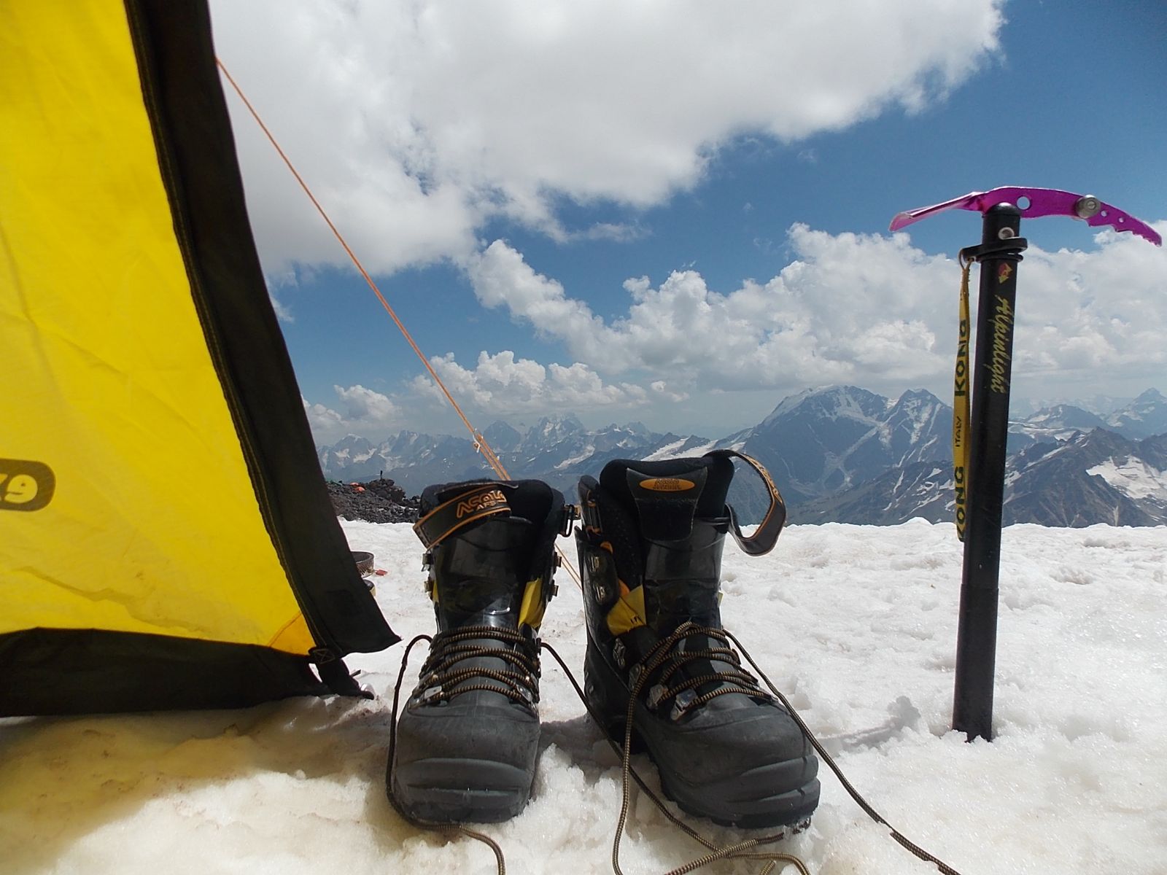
If I'm looking through this camera, how far away is the pink ice axe head at (1038, 209) in mm? A rough figure will do. around 642 mm
The mountaineering boot at (684, 643) — depth in mm? A rough figure will do. around 654 mm
Out of the spot at pixel (181, 655) and the spot at pixel (20, 469), which is closer in? the spot at pixel (20, 469)
Under 390 mm from the camera, the boot sole at (717, 795)? no
If I'm looking through this camera, how far away is the spot at pixel (145, 9) in mm? A rough figure will do. around 446 mm
What distance separates the spot at pixel (101, 169) from the camera in mm? A rough figure will do. around 474 mm
What's the as-the-crow-flies distance from the boot sole at (717, 795) to the pink ice axe head at (1038, 209) in mm? A rough figure will do. around 589 mm
